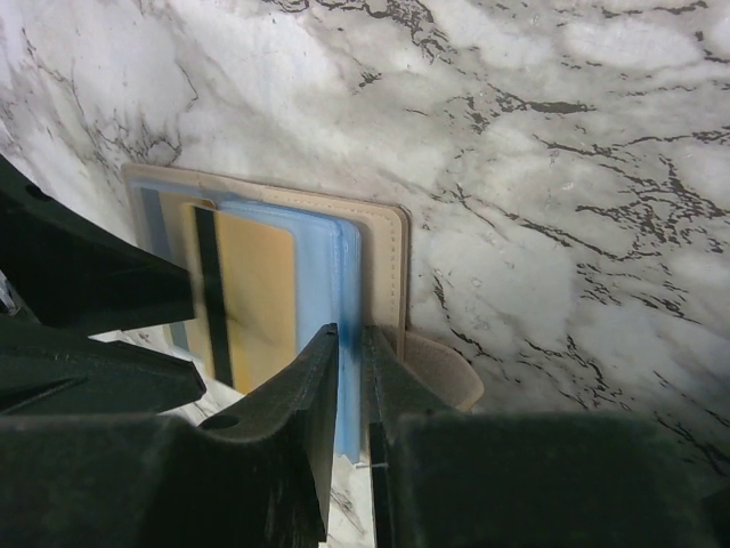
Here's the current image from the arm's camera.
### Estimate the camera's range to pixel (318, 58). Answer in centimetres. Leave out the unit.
13.2

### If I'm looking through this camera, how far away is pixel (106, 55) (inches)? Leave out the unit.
8.0

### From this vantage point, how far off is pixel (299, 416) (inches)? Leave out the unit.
3.0

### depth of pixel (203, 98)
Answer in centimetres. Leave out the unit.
17.0

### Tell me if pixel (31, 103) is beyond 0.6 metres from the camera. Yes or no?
No.

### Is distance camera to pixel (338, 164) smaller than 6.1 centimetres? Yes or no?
No.

